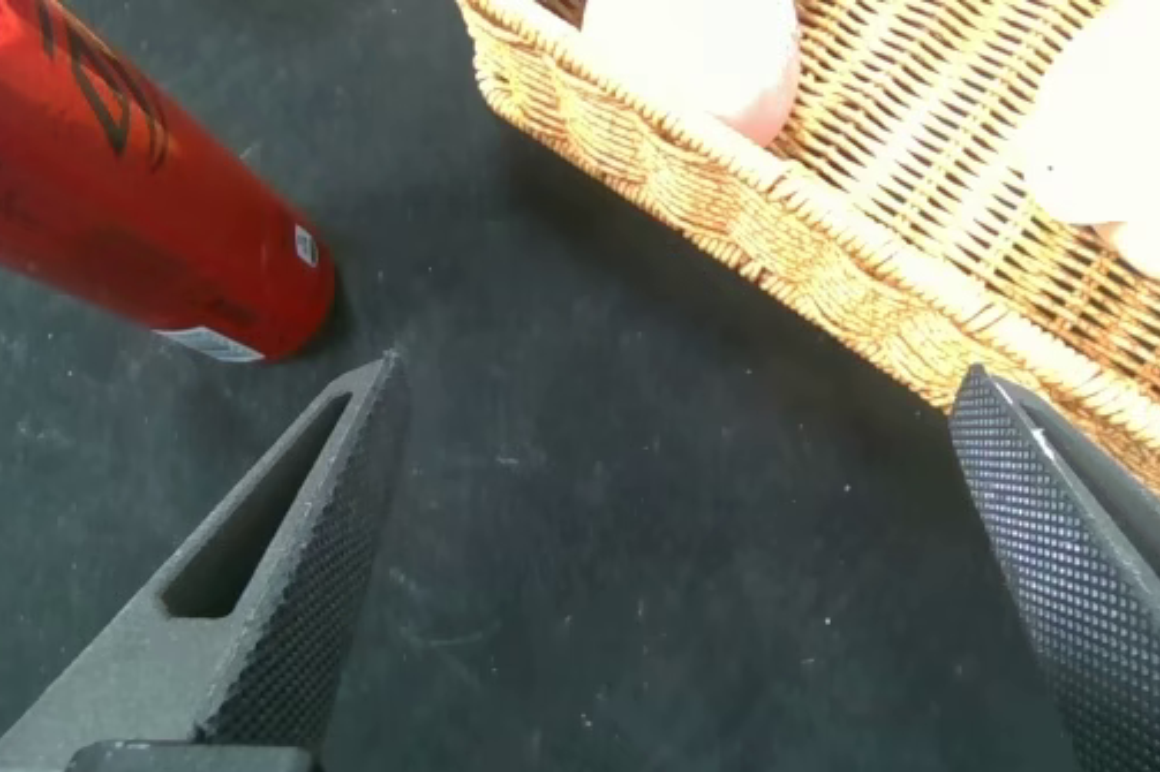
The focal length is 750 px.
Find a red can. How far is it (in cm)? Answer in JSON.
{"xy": [58, 171], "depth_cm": 14.5}
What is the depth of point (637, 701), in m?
0.220
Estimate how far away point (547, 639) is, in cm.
22.6
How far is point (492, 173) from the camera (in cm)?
25.8
